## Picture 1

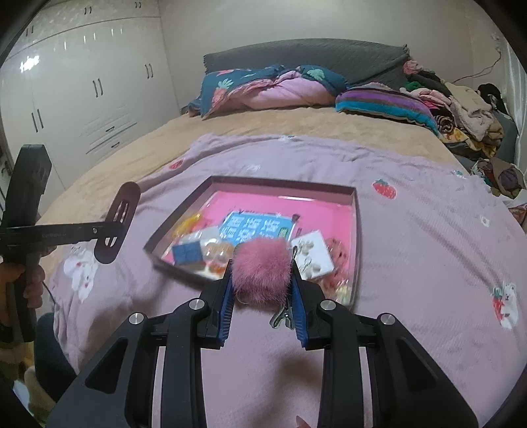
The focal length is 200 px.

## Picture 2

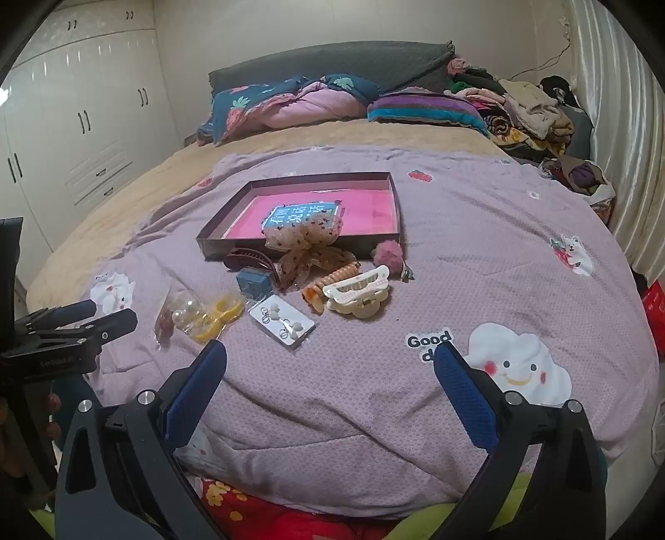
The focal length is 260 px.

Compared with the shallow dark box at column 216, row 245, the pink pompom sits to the right in the photo.
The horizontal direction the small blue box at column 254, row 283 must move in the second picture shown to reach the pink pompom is right.
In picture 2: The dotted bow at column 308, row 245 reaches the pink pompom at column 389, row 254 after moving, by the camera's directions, 9.8 centimeters right, 1.0 centimeters down and 0.4 centimeters back.
